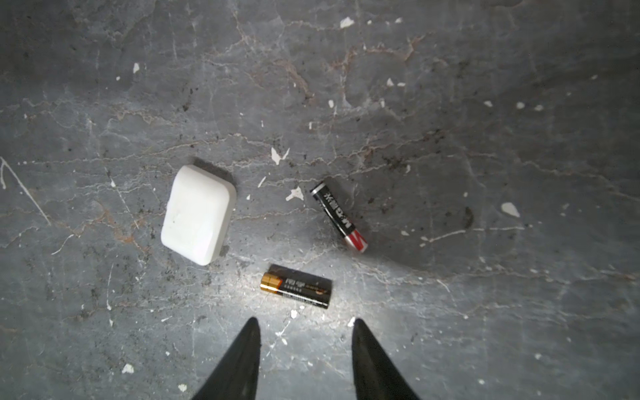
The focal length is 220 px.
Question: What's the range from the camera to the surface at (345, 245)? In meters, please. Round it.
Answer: 0.13 meters.

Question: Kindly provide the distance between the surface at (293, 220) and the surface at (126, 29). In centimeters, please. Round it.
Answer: Somewhere around 16 centimeters.

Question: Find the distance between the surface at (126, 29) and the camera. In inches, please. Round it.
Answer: Estimated at 6 inches.

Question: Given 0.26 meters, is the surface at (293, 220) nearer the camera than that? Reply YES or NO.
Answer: YES

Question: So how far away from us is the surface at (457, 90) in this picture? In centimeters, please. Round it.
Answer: Roughly 11 centimeters.

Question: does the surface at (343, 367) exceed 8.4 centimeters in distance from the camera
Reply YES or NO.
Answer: YES

